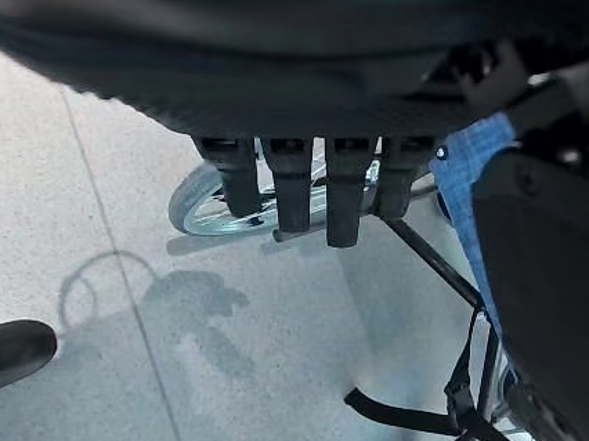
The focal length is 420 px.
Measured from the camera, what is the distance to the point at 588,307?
0.176 ft

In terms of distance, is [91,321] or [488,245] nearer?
[488,245]

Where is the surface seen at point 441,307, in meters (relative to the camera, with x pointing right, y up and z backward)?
(0.290, -0.171, -0.788)

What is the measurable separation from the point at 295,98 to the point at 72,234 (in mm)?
592

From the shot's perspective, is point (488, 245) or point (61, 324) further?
point (61, 324)

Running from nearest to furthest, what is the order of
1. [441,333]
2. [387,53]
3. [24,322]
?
[387,53]
[24,322]
[441,333]

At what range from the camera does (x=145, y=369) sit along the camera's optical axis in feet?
1.881

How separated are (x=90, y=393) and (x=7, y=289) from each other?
0.162m

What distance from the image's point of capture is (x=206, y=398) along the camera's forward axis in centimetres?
58.8

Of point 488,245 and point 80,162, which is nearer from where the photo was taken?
point 488,245

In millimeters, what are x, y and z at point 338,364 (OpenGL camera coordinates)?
(72, -239, -670)

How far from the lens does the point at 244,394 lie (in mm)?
606

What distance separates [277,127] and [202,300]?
57.0 centimetres

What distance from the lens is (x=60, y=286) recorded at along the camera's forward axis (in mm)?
562

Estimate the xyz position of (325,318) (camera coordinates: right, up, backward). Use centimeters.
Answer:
(5.2, -16.3, -67.9)

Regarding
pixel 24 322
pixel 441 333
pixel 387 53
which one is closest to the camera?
pixel 387 53

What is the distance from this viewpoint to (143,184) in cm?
62.2

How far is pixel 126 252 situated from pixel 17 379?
0.639ft

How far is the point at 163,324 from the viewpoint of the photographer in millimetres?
592

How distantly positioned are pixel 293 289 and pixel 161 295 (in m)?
0.198

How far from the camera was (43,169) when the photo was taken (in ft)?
1.930

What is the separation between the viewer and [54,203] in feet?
1.911

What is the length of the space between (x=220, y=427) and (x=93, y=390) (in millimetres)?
176
